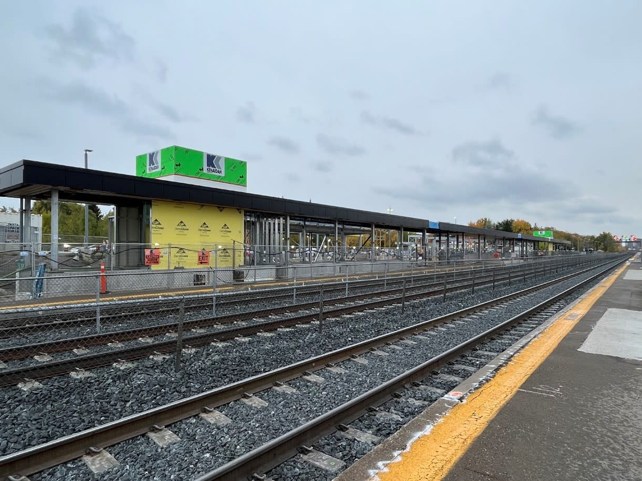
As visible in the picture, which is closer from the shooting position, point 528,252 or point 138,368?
point 138,368

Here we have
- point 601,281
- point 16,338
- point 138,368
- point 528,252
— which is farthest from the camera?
point 528,252

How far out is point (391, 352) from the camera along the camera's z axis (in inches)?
302

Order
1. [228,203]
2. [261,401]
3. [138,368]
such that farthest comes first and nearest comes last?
[228,203]
[138,368]
[261,401]

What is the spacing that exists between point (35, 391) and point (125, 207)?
644 inches

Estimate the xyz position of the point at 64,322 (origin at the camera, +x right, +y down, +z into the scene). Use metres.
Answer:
(-5.63, 1.81, 8.67)

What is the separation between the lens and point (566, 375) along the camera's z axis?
5.74 meters

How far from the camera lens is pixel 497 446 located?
3.61 m

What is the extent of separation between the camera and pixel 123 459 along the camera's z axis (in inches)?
150

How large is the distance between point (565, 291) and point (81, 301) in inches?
766

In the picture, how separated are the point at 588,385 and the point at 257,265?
64.1ft

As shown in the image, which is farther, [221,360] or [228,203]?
[228,203]

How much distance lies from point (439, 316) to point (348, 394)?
21.6ft

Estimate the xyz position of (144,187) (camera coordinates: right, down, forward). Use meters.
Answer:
(-7.84, -2.35, 17.55)

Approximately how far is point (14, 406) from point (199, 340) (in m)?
3.14

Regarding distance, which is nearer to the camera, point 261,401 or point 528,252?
point 261,401

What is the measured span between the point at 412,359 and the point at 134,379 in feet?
15.3

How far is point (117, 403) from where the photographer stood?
16.9 ft

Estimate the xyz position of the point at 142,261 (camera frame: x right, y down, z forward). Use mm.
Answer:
(-8736, 1037, 19328)

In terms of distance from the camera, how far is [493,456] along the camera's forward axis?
135 inches

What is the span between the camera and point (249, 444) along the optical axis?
4053 mm

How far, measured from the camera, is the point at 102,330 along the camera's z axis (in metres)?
8.85

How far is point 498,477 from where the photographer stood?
3.12 meters
